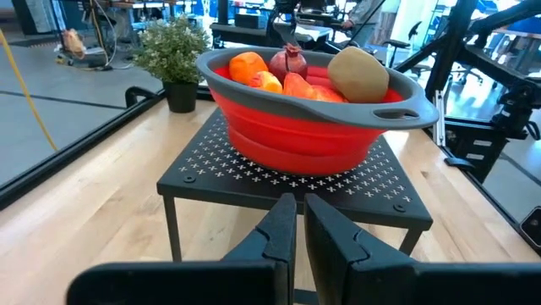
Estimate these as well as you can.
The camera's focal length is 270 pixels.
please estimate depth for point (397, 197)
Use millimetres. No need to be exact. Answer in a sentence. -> Point (397, 197) lies at roughly 233 mm from the camera.
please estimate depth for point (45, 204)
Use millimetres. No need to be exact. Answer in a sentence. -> Point (45, 204) lies at roughly 381 mm from the camera.
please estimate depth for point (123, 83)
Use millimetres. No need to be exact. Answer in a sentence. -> Point (123, 83) lies at roughly 3675 mm from the camera.
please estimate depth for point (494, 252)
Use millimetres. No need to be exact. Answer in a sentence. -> Point (494, 252) lies at roughly 379 mm from the camera.
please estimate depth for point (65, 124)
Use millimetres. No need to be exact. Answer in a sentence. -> Point (65, 124) lies at roughly 2539 mm from the camera.
